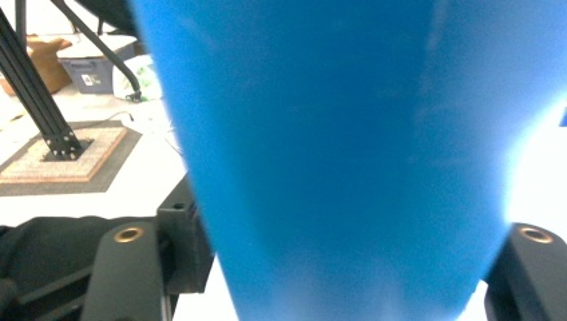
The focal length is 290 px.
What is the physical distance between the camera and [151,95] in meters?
2.017

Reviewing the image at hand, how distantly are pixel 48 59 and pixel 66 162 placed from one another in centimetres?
113.3

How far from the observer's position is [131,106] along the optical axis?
1955 mm

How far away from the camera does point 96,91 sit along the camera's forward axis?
215.8cm

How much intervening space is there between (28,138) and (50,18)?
55.21 inches

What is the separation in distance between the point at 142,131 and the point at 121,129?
14.9 centimetres

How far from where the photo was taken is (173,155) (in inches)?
57.88

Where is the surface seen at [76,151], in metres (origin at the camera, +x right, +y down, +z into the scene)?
(-1.113, -0.045, 1.558)

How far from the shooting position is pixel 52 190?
1.365 meters

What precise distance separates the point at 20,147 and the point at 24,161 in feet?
0.622

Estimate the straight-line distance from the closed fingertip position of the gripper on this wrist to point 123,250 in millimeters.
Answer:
66

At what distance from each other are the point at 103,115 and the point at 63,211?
0.846m

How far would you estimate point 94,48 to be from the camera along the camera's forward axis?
2.114 meters

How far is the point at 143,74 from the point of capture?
198.7 cm

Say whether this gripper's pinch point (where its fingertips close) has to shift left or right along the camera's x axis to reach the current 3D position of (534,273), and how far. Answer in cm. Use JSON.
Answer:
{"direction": "right", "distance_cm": 4.3}

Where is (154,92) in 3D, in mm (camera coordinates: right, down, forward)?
(-890, -465, 2004)

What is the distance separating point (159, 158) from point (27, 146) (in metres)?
0.900

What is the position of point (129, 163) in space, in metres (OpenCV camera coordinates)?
(-0.777, 0.019, 1.460)

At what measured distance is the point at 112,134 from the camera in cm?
167.1

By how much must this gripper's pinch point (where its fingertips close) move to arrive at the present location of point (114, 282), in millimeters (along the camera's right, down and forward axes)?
(-43, 18, -54)

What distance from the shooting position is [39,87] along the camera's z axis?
1384mm
